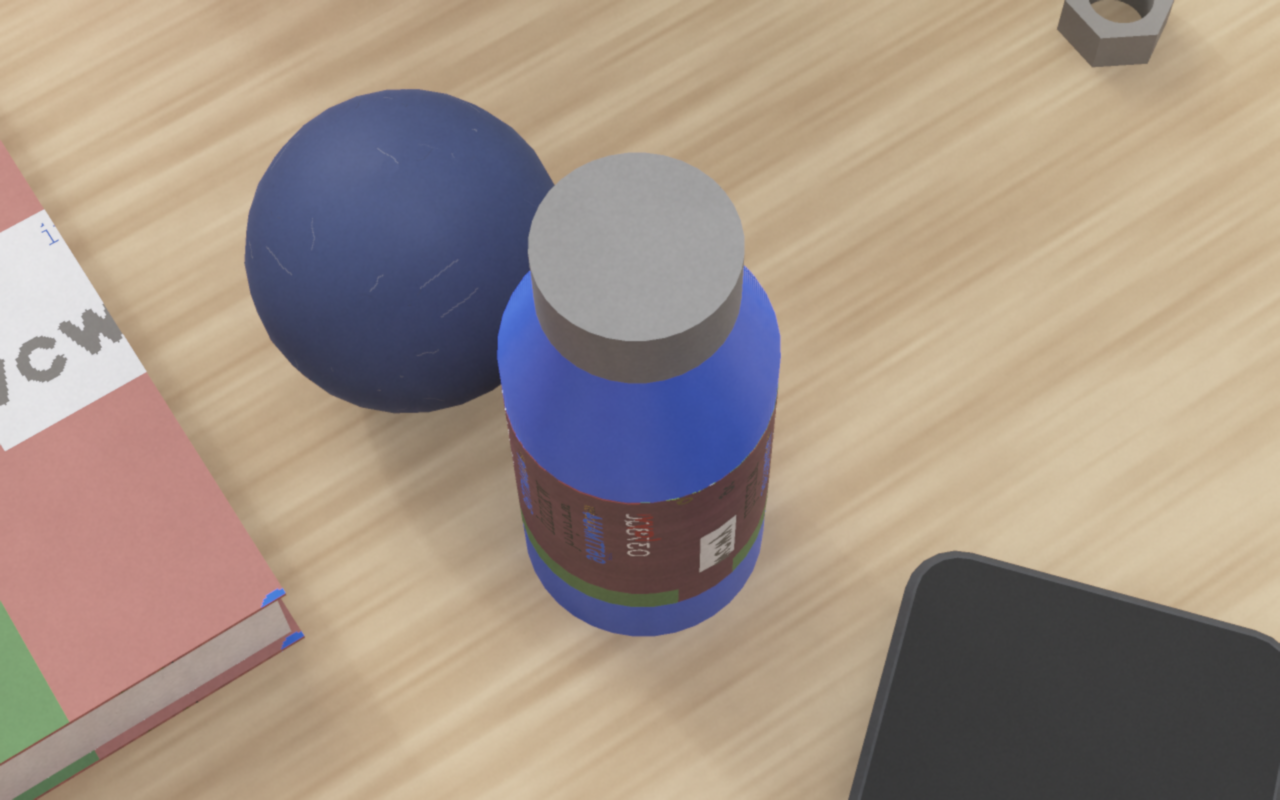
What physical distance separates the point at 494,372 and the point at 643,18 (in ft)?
0.330

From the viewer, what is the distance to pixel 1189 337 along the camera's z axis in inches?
16.17

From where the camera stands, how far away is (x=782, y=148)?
430mm

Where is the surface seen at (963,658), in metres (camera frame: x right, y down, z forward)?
(0.055, 0.044, 0.375)

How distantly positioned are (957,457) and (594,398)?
0.107 meters

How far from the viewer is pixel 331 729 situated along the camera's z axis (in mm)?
380

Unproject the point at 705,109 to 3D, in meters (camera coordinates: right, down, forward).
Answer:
(0.013, -0.057, 0.434)

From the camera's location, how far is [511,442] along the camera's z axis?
348 mm

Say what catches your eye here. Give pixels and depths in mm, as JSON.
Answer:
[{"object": "bottle", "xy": [640, 396], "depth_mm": 313}]

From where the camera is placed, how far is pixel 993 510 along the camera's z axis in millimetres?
396

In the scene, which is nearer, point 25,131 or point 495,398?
point 495,398

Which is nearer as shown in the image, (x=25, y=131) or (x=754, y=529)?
(x=754, y=529)

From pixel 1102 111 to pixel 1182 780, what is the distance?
0.449 feet

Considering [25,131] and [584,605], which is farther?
[25,131]

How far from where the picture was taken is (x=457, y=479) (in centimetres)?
40.0

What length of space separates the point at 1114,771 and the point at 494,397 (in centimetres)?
12.9

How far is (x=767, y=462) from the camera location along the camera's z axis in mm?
355

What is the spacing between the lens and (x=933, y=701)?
0.372 meters
